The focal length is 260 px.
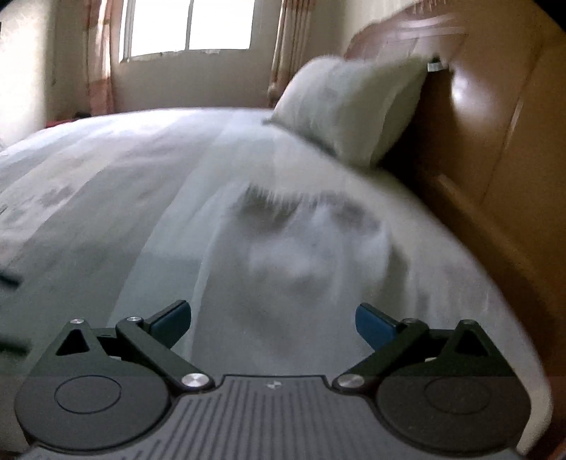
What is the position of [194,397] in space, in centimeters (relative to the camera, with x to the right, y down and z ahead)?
(-1.8, 3.5, 5.1)

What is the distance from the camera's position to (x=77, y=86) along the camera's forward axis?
1.877m

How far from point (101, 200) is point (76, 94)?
2901 millimetres

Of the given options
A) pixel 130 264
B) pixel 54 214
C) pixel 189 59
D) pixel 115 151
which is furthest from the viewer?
pixel 189 59

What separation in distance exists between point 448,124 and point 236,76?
2342mm

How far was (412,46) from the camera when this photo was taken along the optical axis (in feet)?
1.925

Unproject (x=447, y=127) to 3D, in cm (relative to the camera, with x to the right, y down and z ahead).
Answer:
(38.2, -25.4, 43.8)

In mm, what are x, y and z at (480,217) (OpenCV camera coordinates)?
(353, -44, 343)

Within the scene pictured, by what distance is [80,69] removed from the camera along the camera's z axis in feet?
5.827

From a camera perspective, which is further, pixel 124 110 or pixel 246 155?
pixel 124 110

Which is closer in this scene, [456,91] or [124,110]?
[456,91]

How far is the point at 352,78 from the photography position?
0.559 metres

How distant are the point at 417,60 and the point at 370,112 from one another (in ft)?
0.638

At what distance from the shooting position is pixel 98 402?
0.136ft

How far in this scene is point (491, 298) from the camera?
0.249m

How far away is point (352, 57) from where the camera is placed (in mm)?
1170

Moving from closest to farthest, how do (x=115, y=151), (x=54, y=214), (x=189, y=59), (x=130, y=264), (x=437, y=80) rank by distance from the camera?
1. (x=130, y=264)
2. (x=54, y=214)
3. (x=437, y=80)
4. (x=115, y=151)
5. (x=189, y=59)

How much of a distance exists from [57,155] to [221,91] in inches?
81.15

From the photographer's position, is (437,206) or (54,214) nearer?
(54,214)

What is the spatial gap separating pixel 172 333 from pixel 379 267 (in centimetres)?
22.0

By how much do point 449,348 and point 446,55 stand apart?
73.1cm

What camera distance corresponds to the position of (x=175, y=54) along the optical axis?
2.010 meters

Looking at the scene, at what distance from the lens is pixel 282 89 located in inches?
82.34
